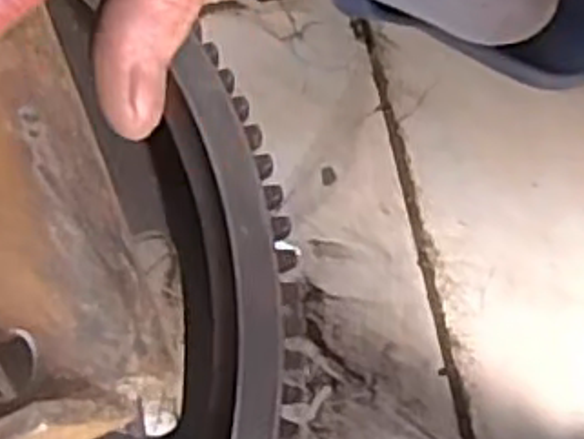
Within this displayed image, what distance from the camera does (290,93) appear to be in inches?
24.95

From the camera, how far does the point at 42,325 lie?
0.186 metres

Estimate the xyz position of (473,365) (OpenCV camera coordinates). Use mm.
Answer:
(104, 84, 607)

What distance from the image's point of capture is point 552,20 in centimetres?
59.1

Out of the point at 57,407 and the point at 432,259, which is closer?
the point at 57,407

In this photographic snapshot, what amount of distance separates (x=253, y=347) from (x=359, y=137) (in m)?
0.387

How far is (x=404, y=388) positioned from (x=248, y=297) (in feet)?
1.184

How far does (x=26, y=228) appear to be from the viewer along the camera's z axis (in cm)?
19.1

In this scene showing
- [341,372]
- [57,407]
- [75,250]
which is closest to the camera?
[57,407]

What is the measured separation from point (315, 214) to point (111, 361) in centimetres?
43.7

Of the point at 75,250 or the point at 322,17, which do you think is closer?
the point at 75,250

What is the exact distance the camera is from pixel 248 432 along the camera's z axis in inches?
9.95

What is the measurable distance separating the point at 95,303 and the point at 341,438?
424 mm

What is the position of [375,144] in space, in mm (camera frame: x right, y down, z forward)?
(51, -46, 631)

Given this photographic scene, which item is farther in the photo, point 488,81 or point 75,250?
point 488,81

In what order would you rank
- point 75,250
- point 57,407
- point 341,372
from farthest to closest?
1. point 341,372
2. point 75,250
3. point 57,407

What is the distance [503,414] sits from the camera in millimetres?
600

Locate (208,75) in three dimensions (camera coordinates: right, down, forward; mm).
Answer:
(-22, -38, 266)

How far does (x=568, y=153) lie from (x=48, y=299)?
1.642 ft

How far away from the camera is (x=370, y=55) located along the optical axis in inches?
25.37

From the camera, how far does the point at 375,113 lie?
2.087ft

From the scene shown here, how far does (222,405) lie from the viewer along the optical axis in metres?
0.261

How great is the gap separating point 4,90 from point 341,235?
428 mm
